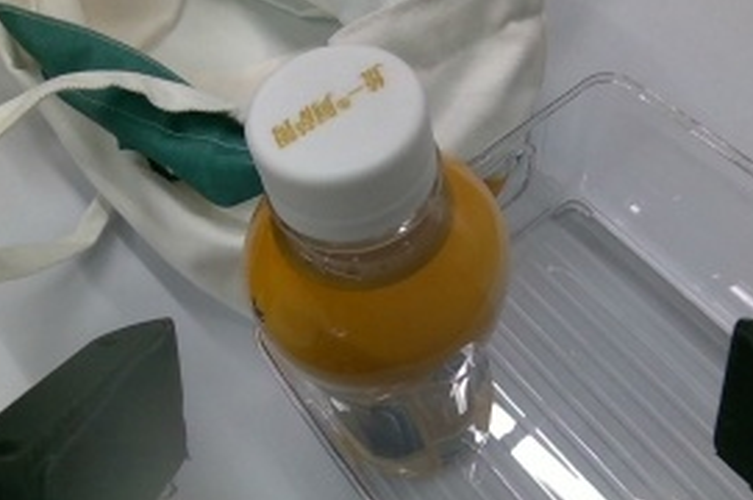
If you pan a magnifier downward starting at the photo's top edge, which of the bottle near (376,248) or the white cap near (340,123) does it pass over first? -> The white cap.
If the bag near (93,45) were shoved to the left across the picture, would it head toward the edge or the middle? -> The edge.
